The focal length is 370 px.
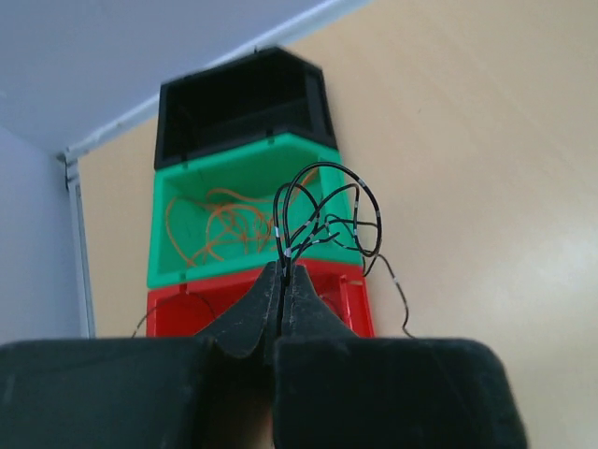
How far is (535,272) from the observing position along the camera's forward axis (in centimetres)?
30.6

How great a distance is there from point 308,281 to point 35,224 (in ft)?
1.571

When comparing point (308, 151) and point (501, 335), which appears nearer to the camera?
point (501, 335)

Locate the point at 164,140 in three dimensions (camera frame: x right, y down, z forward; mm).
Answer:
(-141, -92, 376)

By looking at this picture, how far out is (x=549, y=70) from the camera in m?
0.374

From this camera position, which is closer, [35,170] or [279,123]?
[279,123]

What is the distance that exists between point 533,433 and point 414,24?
0.442m

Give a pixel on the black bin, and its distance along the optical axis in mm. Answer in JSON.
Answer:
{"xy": [313, 108], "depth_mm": 388}

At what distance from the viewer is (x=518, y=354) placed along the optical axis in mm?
287

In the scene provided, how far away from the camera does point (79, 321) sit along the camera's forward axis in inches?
17.20

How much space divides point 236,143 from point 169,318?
0.168 metres

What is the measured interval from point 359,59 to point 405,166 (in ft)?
0.548

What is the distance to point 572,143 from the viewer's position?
340mm

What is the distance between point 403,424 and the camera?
1.16 inches

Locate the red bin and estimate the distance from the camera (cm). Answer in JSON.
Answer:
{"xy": [355, 304], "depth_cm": 29.8}

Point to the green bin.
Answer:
[187, 267]

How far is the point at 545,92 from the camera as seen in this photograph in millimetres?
366

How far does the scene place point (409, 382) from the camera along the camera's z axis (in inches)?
1.24

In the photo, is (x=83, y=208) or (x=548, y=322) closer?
(x=548, y=322)

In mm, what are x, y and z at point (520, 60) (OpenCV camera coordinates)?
(235, -182, 388)
